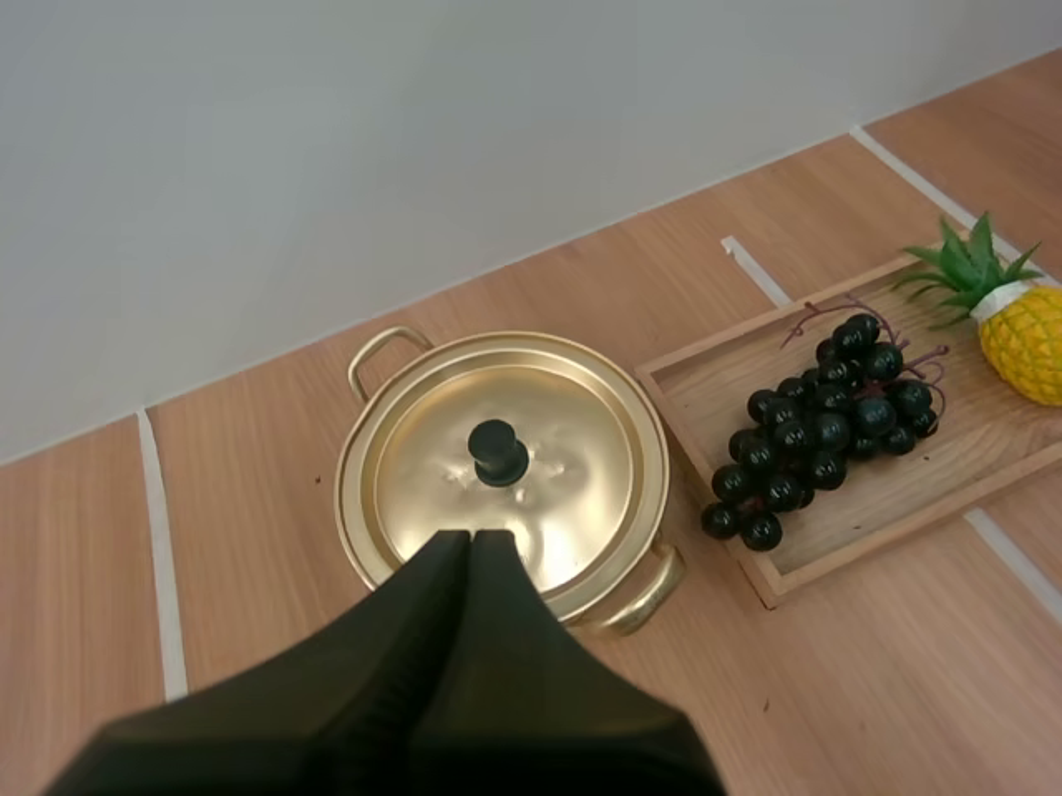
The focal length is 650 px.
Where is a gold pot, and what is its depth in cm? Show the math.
Pixel: (357, 499)
Edges: (345, 440), (665, 500)
Size in pixels = sqrt((665 - 345)**2 + (500 - 440)**2) = 326 px
Physical size ~ 16.9 cm
Depth = focal length * physical size / size in pixels = 650 * 16.9 / 326 = 33.7 cm
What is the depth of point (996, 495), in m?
0.357
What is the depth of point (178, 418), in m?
0.462
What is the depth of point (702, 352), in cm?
41.8
